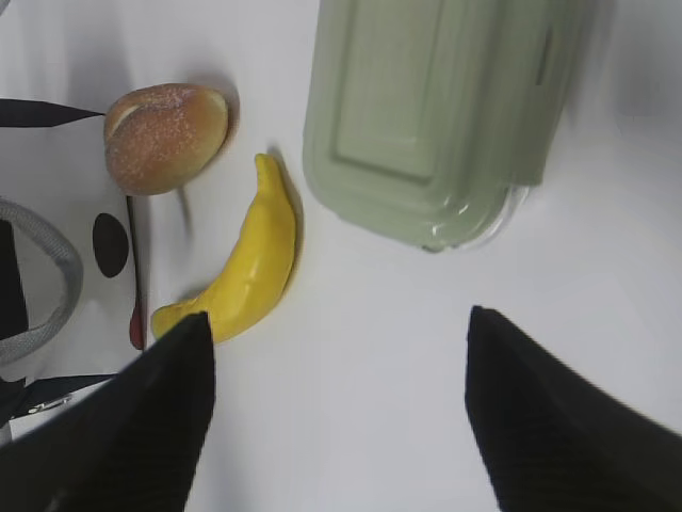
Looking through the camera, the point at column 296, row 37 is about 31.6 cm away.
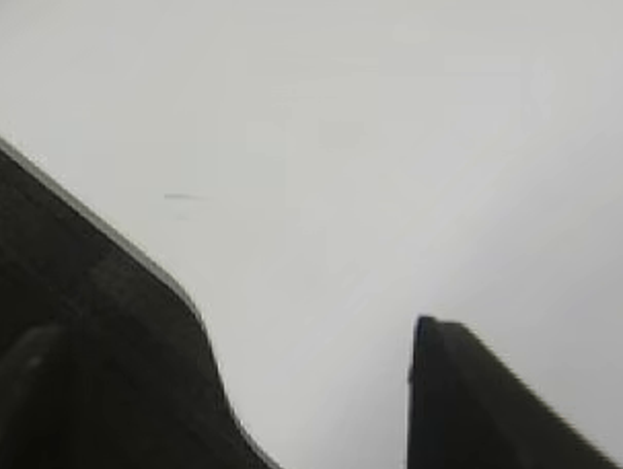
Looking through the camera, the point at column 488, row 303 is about 34.1 cm away.
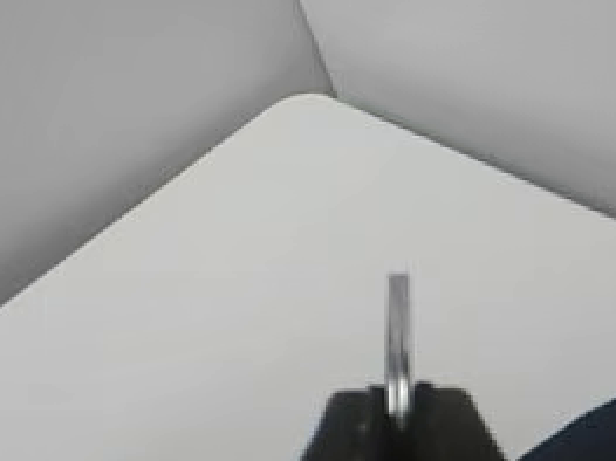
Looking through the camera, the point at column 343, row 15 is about 70.6 cm away.
